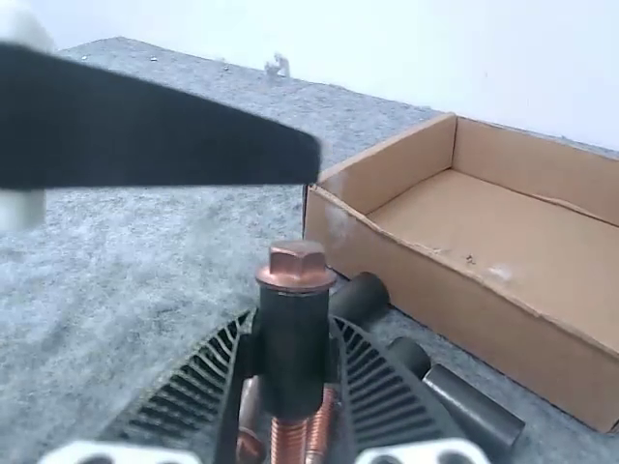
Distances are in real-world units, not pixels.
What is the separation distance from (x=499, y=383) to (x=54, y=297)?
0.204 metres

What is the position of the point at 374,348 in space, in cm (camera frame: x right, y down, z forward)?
(1.4, 2.8, 10.5)

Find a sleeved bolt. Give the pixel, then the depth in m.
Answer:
[296,266], 0.114 m

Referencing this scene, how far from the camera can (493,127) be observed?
0.303m

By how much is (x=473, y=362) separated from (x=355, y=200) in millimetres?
116

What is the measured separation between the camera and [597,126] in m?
0.384

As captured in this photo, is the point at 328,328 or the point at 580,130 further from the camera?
the point at 580,130

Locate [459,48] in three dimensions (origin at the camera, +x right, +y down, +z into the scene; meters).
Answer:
(0.134, -0.175, 0.417)

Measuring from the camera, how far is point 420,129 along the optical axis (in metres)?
0.291

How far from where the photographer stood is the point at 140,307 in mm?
207

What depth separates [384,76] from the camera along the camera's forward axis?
0.470 m

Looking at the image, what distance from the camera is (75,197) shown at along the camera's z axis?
27.6 cm

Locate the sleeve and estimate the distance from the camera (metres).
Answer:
(294, 348), 0.116 metres

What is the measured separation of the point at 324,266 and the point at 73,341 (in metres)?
0.134

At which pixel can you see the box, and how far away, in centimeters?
[406, 266], 19.5 centimeters

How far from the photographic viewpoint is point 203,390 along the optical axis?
93 mm

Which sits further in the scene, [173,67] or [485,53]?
[173,67]

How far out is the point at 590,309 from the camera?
0.710ft

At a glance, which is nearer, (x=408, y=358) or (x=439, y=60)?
(x=408, y=358)

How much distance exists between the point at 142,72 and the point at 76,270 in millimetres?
398
